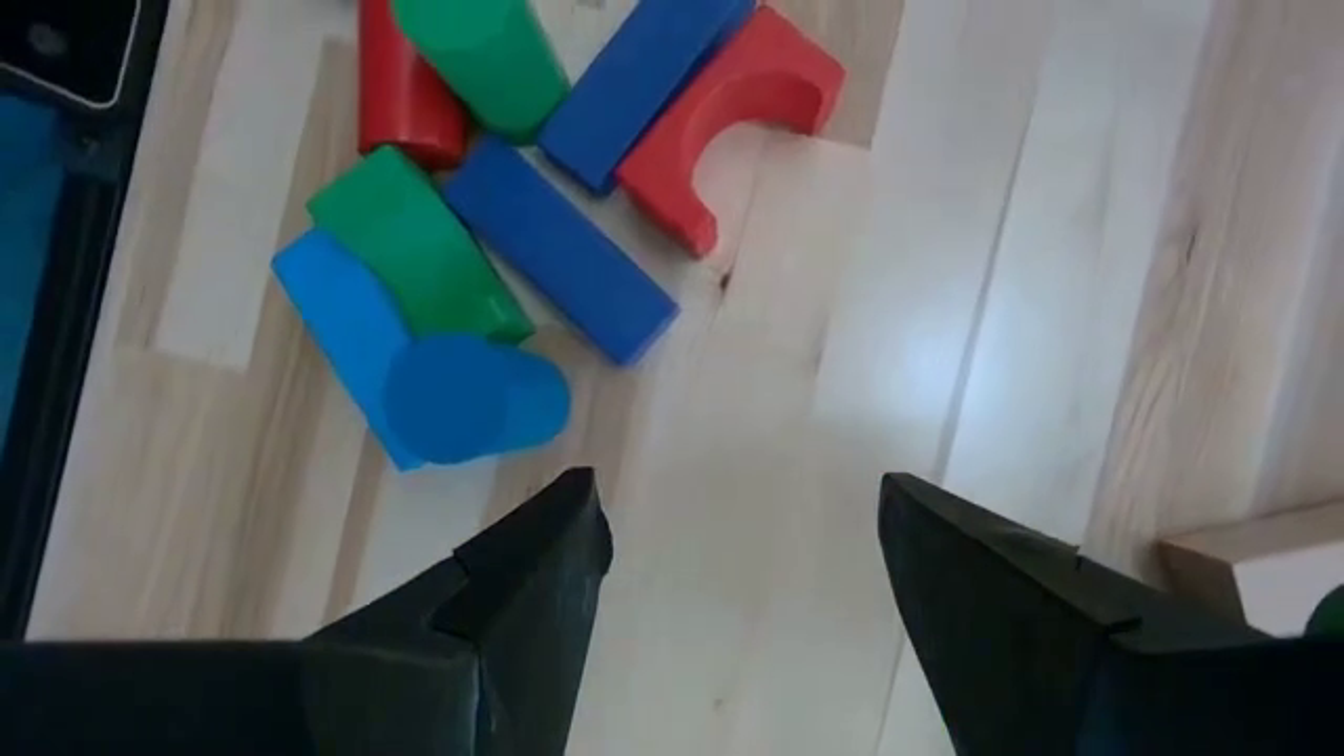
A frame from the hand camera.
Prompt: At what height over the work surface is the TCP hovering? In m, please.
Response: approx. 0.098 m

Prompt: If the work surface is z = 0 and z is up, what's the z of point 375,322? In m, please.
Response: approx. 0.015 m

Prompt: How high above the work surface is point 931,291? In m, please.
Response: approx. 0.000 m

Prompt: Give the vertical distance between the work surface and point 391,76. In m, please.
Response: approx. 0.027 m

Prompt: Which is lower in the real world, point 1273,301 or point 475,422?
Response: point 1273,301

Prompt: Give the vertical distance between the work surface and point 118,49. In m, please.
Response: approx. 0.016 m

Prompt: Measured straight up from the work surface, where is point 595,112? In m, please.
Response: approx. 0.015 m

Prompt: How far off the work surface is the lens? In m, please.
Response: approx. 0.208 m

